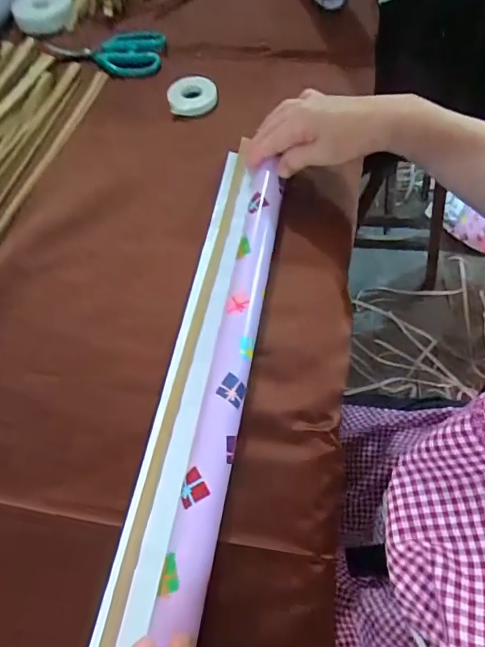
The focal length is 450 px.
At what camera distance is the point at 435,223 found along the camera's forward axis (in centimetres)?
112.3

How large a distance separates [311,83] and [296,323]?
404 millimetres

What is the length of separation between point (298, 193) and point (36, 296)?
0.913ft

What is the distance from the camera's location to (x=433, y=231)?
112.2 centimetres

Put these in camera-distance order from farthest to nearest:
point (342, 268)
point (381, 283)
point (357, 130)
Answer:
point (381, 283), point (342, 268), point (357, 130)

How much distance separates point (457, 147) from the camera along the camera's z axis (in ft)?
1.248

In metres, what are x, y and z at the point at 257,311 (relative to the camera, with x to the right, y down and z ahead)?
(0.013, -0.010, 0.375)

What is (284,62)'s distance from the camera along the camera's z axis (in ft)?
1.946

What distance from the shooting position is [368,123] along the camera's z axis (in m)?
0.380

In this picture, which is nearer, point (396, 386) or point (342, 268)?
point (342, 268)

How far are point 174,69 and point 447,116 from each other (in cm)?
39.9

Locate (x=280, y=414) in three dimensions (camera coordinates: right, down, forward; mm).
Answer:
(30, 71, 355)

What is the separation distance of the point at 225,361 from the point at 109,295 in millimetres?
149

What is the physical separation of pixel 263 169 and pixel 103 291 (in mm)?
197

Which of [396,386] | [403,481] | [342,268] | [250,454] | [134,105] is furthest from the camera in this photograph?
[396,386]

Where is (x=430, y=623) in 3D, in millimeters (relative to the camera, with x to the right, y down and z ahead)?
(101, 161, 243)

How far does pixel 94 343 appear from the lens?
403mm

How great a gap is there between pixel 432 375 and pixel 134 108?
0.973 metres

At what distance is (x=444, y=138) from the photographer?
38.0 centimetres

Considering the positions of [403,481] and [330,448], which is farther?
[330,448]

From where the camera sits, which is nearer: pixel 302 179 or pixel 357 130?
pixel 357 130

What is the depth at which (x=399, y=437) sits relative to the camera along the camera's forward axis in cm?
49.8

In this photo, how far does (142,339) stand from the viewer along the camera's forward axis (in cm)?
41.0
